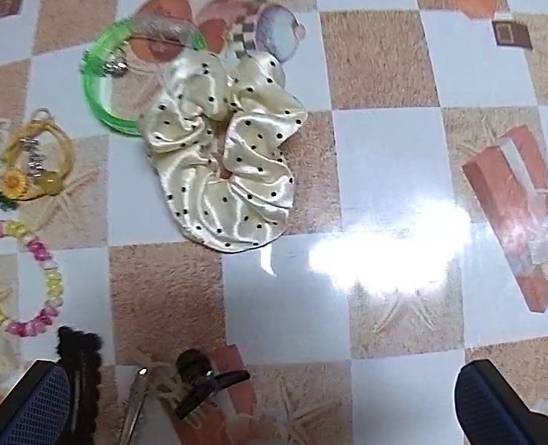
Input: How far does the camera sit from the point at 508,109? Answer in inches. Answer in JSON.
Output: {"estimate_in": 9.4}
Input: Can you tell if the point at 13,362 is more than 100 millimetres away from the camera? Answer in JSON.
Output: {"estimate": true}
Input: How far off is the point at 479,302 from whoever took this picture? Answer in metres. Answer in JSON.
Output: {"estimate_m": 0.226}
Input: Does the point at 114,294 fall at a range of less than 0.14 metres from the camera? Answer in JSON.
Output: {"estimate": false}
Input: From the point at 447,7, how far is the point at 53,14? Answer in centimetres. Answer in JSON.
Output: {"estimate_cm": 26.3}
